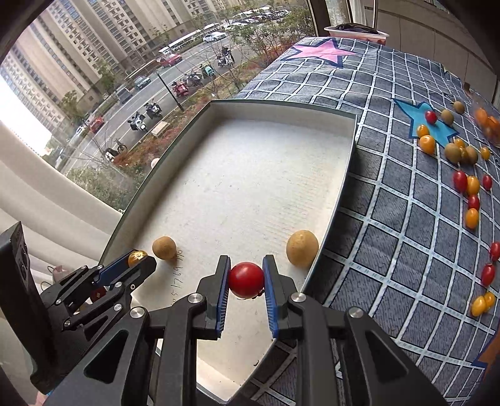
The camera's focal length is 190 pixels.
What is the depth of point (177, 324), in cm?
6.1
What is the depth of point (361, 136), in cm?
18.7
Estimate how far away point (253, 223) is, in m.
0.179
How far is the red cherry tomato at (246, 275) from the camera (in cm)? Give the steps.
Actual size ≈ 2.3 cm
Edge pixels: (246, 261), (246, 299)
Size in the image = 299 − 261 = 38 px
Depth = focal length × actual size ÷ size in the image = 190 × 2.3 ÷ 38 = 11.5 cm
